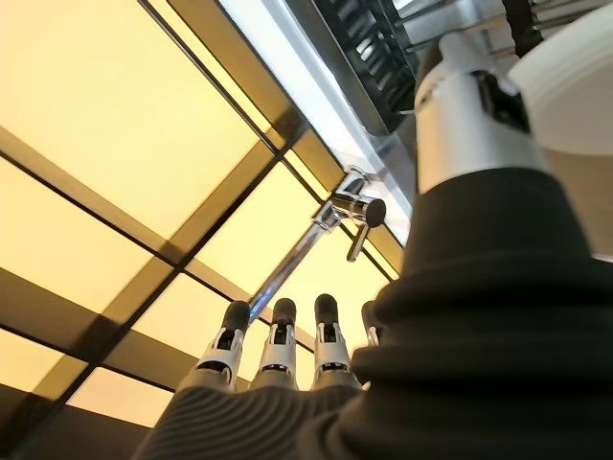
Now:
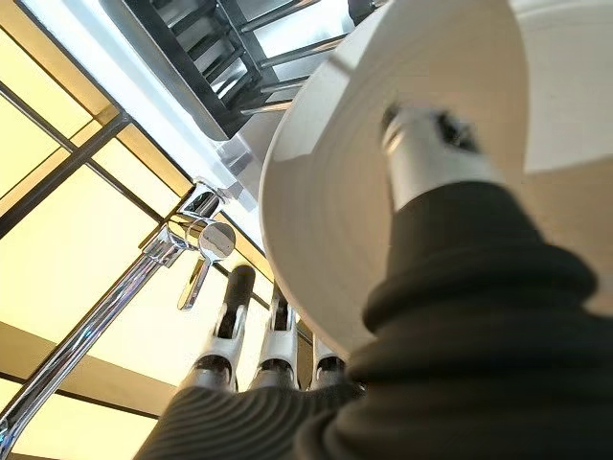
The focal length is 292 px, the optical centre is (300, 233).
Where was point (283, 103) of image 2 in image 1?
hidden
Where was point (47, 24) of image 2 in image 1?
[271, 65]
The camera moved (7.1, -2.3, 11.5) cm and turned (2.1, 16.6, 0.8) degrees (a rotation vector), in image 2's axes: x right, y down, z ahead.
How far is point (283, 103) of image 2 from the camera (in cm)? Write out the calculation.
Same point in image 1: hidden, so can't triangulate
Depth by eye ~ 28.8 cm
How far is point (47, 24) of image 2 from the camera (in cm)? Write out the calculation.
Same point in image 1: (271, 65)
Lens distortion: small
Without the rotation = (271, 65) rotated by (-2.1, -16.6, -0.8) degrees = (180, 68)
Parallax in x = 180 - 47 = 133 px
Pixels from centre = 180 - 300 = -120 px
Depth = (focal length * move right - pixels from centre * move ahead) / parallax = (292 * 7.1 - (-120) * 11.5) / 133 = (2073.2 - (-1380)) / 133 = 3453.2 / 133 = 26.0 cm
